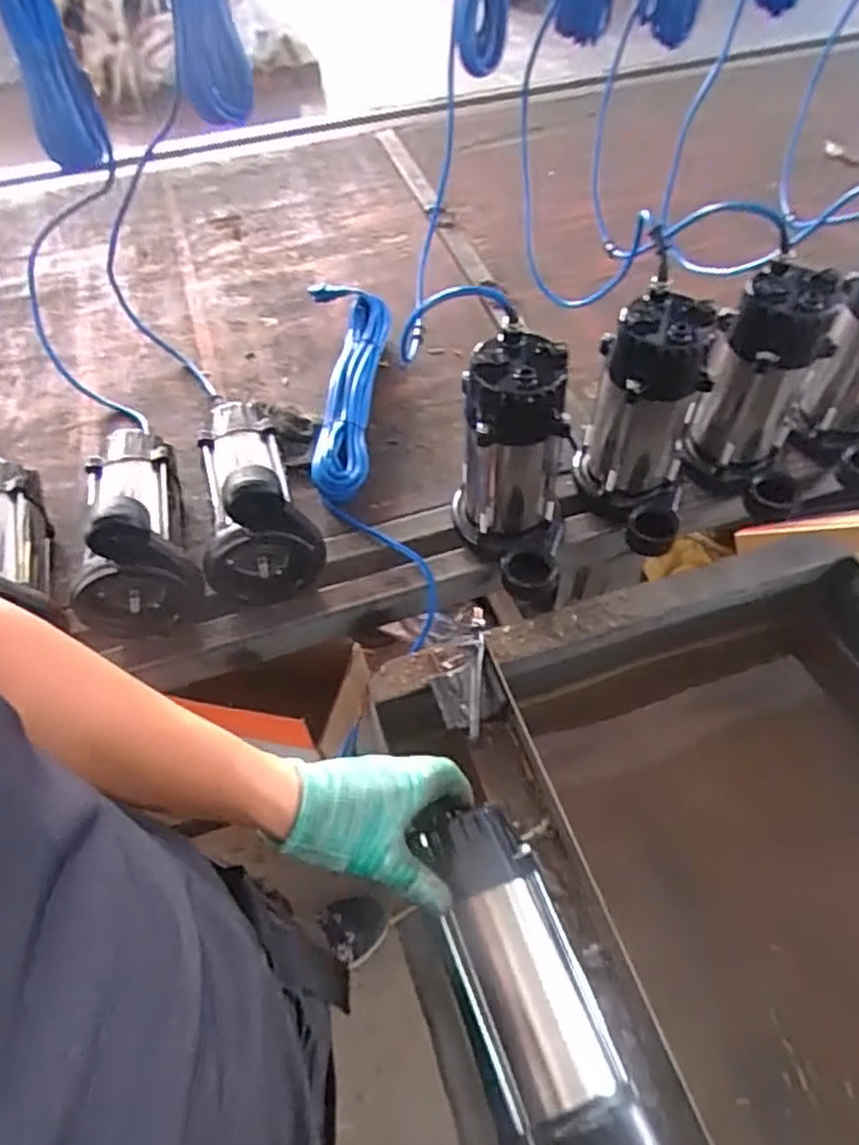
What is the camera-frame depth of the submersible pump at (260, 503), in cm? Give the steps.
Edges: (247, 403), (253, 606)
Physical size across the line of sight ≈ 21.9 cm
Size in pixels = sqrt((253 - 247)^2 + (606 - 403)^2) = 203 px
Focal length ≈ 700 px
Distance from the camera = focal length * physical size / size in pixels = 700 * 21.9 / 203 = 75.5 cm
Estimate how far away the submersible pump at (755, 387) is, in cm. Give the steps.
Edges: (811, 267), (749, 512)
Physical size across the line of sight ≈ 26.7 cm
Size in pixels = sqrt((811 - 749)^2 + (512 - 267)^2) = 253 px
Distance from the camera = focal length * physical size / size in pixels = 700 * 26.7 / 253 = 73.9 cm
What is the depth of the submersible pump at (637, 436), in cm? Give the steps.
Edges: (688, 296), (632, 550)
Physical size across the line of sight ≈ 26.7 cm
Size in pixels = sqrt((688 - 632)^2 + (550 - 296)^2) = 260 px
Distance from the camera = focal length * physical size / size in pixels = 700 * 26.7 / 260 = 71.9 cm
